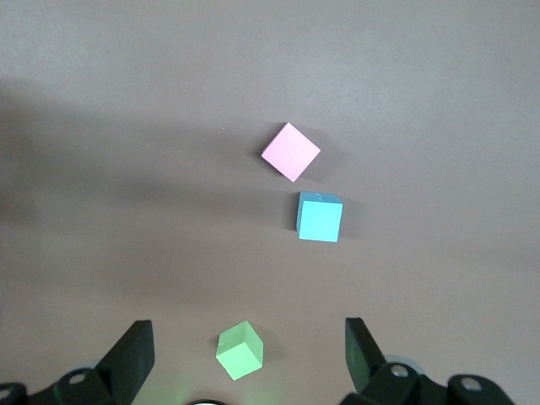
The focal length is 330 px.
bigger irl: the green cube at pixel column 239, row 354 or the pale pink block at pixel column 291, row 152?
(A) the green cube (B) the pale pink block
=> (A) the green cube
With the gripper camera view in mind, would the light blue block at pixel column 319, row 210 be wider than 10 cm?
(A) Yes (B) No
=> (B) No
Against the pale pink block at pixel column 291, row 152, is the green cube at pixel column 239, row 354 down or up in the picture?
(A) up (B) down
=> (B) down
In the frame, which way do you look from the green cube at pixel column 239, row 354 to find the light blue block at pixel column 319, row 210: down or up?
(A) up (B) down
=> (A) up
